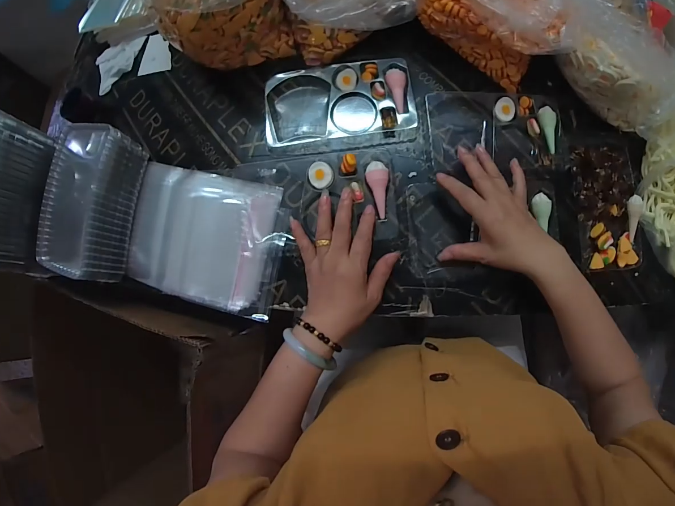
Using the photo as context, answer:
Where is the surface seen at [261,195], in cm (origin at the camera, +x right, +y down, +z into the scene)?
(-9.9, -7.2, 43.7)

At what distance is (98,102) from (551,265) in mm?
722

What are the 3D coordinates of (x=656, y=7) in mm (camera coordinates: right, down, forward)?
(437, -333, 228)

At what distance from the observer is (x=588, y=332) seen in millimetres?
297

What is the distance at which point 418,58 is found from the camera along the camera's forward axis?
434mm

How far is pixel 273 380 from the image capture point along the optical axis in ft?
1.19

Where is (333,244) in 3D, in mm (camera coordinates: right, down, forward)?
(-5, -9, 381)

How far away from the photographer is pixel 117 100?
0.48 metres

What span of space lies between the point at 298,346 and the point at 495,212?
0.843 ft

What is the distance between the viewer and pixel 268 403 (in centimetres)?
35.3

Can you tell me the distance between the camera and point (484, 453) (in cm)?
21.2

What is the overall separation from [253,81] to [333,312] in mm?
344

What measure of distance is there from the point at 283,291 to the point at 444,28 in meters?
0.40

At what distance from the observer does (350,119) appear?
0.42m

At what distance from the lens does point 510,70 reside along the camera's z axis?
39.2cm

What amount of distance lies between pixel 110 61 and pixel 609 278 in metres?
0.93

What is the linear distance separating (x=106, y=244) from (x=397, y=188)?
0.40 meters

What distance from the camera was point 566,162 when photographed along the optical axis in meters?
0.39
